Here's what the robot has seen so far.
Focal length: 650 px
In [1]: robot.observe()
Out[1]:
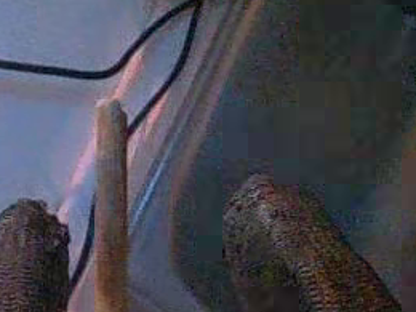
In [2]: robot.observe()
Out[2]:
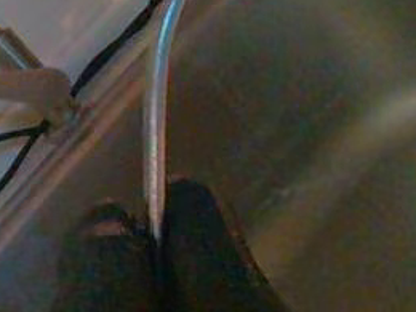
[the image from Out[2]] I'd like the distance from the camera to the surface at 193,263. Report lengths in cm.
Roughly 7.4 centimetres from the viewpoint.
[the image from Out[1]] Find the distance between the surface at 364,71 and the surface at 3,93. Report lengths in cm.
Approximately 27.0 centimetres.
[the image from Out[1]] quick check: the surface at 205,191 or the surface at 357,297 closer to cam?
Looks like the surface at 357,297.
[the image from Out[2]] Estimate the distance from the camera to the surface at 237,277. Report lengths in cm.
The camera is 7.1 centimetres from the surface at 237,277.
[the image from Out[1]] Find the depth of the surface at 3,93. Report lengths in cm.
Roughly 49.2 centimetres from the viewpoint.
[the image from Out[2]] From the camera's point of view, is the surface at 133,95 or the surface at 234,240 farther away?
The surface at 133,95.
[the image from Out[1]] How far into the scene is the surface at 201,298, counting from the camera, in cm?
Looks like 35.6 centimetres.
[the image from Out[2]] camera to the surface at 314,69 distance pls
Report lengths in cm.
Roughly 53.2 centimetres.
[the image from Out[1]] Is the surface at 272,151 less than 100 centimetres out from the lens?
Yes.
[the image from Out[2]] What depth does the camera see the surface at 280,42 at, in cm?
52.0 centimetres from the camera.
